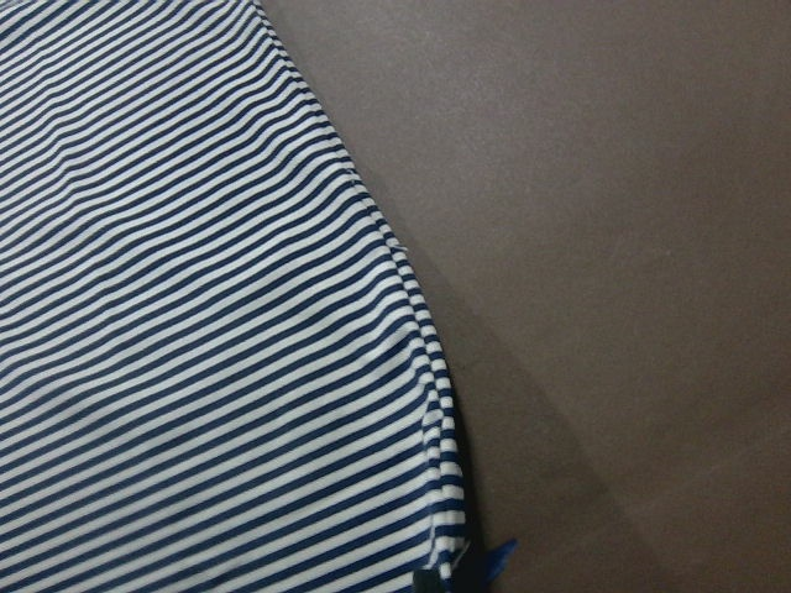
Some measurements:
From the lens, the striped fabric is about 8.4 inches away.
